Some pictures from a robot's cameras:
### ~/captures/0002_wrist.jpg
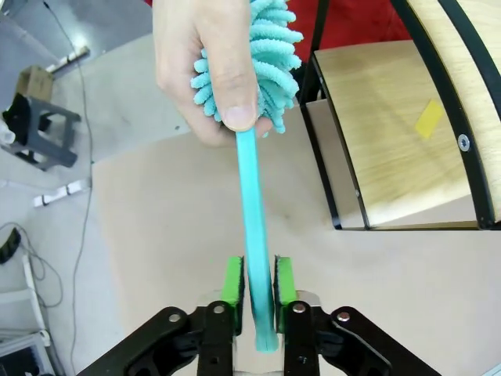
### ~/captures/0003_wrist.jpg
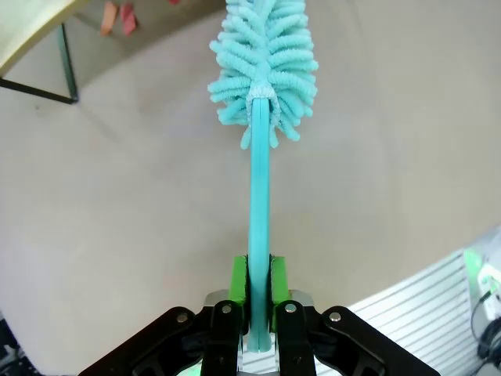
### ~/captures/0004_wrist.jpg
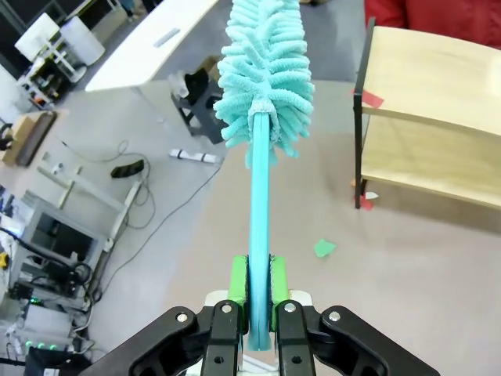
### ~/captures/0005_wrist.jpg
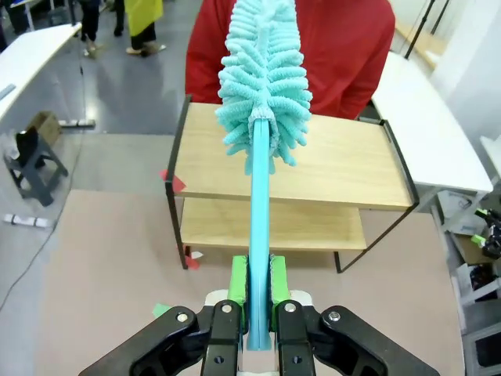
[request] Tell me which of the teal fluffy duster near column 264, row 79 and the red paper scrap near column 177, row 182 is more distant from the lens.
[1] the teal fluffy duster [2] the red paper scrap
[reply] 2
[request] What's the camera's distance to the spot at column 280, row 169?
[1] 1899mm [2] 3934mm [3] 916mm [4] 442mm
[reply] 4
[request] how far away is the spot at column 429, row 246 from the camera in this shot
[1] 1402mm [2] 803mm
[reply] 2
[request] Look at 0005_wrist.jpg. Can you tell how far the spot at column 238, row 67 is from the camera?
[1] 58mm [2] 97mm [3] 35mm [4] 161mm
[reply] 4
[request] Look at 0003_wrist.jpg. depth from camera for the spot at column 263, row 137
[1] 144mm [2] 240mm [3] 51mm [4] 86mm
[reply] 1
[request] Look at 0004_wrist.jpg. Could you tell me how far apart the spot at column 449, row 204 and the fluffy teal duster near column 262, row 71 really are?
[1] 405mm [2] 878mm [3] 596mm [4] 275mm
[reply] 3
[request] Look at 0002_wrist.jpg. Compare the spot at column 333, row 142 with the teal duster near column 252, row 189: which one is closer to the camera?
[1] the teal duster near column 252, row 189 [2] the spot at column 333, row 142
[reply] 1
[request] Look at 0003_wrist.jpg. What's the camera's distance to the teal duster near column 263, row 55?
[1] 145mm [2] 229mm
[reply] 1
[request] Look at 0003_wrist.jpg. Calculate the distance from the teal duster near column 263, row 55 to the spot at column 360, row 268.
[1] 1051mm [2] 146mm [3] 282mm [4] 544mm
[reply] 3
